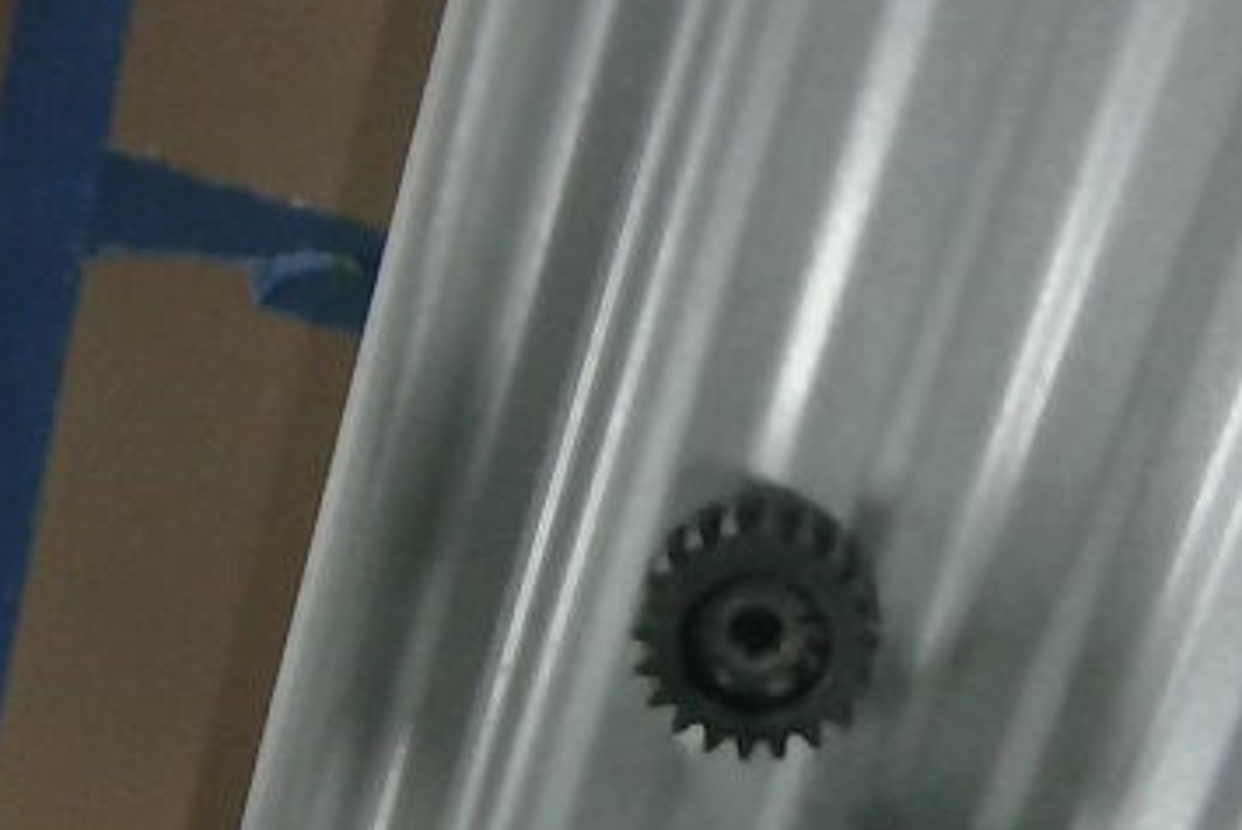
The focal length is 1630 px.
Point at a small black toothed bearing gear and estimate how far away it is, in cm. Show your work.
Position in the image: (757, 618)
Opposite edges: (732, 743), (790, 490)
Apparent size = √((790 − 732)² + (743 − 490)²) = 260 px
Physical size ≈ 2.2 cm
Depth = focal length × physical size ÷ apparent size = 1630 × 2.2 ÷ 260 = 13.8 cm
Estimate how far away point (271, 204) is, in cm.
14.0
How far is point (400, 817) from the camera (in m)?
0.150
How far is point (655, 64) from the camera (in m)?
0.135
